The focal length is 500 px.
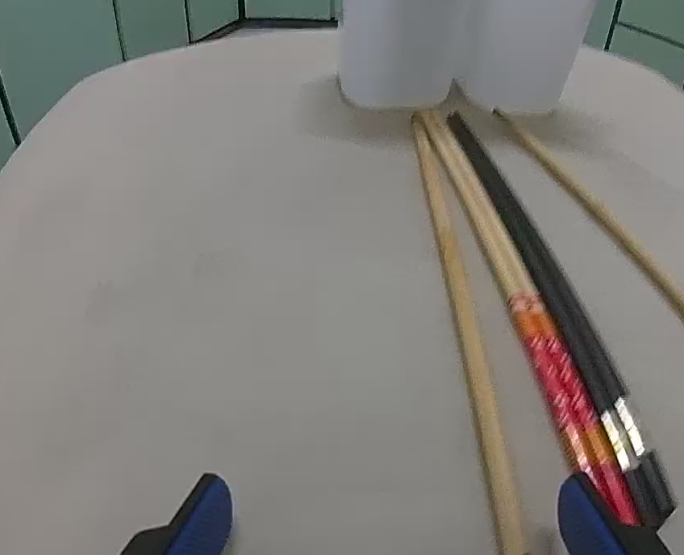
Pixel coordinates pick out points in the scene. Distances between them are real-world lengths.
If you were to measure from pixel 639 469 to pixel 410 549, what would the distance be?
0.230 feet

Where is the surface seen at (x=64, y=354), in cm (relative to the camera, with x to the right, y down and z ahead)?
(-9.9, 2.3, 15.5)

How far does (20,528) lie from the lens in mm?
109

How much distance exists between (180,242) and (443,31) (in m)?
0.172

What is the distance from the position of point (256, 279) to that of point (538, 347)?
99mm

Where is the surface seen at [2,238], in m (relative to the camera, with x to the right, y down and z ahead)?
(-0.172, -0.027, 0.208)

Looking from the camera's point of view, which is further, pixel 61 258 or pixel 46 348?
pixel 61 258

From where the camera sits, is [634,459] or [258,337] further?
[258,337]

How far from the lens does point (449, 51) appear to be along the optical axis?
254mm

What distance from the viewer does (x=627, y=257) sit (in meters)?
0.187

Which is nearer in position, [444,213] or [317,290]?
[317,290]

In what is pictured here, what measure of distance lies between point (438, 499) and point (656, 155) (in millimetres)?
262

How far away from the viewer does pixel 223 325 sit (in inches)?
6.36

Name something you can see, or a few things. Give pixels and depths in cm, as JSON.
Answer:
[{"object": "beige oval table", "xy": [152, 311], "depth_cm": 16.7}]

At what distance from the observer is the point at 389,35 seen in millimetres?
239

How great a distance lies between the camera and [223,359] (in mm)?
151

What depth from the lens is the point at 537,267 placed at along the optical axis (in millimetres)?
176

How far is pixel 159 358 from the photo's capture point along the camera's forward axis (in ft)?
0.500
